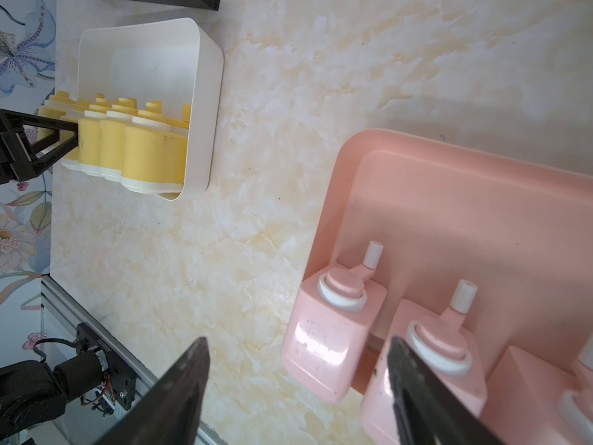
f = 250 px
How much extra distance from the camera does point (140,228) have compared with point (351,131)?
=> 6.8 inches
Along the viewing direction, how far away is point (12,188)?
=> 21.3 inches
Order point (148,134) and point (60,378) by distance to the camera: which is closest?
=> Point (148,134)
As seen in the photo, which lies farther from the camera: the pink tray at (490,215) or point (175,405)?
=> The pink tray at (490,215)
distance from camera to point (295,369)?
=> 7.0 inches
